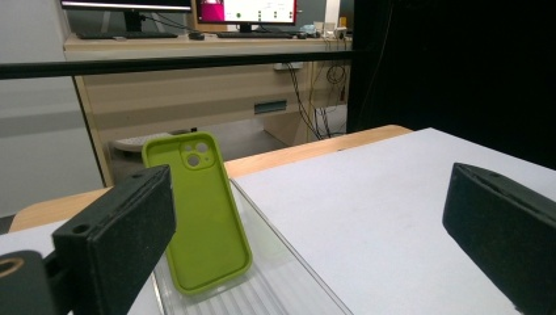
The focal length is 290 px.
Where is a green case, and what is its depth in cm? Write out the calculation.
Pixel: (207, 252)
Opposite edges: (174, 136), (217, 285)
Span in pixels = √((217 − 174)² + (285 − 136)²) = 155 px
Real span ≈ 15.2 cm
Depth = focal length × real span ÷ span in pixels = 290 × 15.2 ÷ 155 = 28.4 cm
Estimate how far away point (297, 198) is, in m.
0.41
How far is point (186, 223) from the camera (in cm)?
27.6
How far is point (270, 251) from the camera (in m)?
0.26
